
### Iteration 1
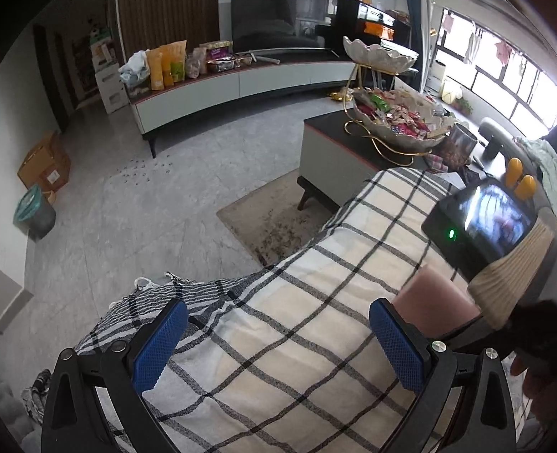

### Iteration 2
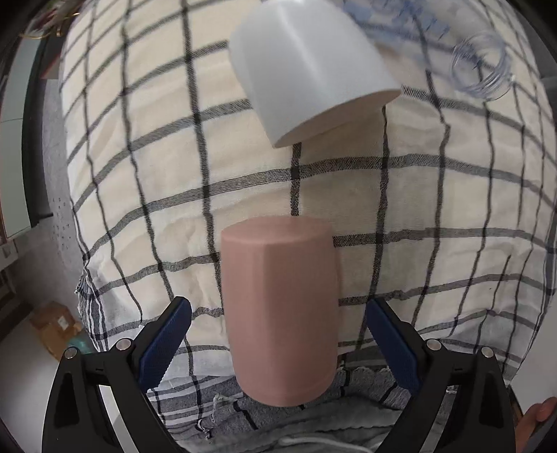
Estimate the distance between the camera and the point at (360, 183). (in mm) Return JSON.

{"answer_mm": 129}

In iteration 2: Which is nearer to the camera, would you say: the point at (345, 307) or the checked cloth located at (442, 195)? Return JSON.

{"answer": "checked cloth located at (442, 195)"}

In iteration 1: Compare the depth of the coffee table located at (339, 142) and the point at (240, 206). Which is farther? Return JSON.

{"answer": "point at (240, 206)"}

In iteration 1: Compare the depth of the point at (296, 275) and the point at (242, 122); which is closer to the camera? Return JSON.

{"answer": "point at (296, 275)"}

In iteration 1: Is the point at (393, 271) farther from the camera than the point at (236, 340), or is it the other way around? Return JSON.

{"answer": "point at (393, 271)"}

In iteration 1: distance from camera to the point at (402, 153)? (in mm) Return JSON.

{"answer_mm": 453}

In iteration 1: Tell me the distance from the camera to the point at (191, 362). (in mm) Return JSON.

{"answer_mm": 166}

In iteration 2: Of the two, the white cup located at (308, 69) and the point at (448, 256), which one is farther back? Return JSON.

{"answer": "point at (448, 256)"}

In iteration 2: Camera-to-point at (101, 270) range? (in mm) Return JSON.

{"answer_mm": 179}

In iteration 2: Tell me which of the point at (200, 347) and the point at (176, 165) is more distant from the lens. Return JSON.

{"answer": "point at (200, 347)"}

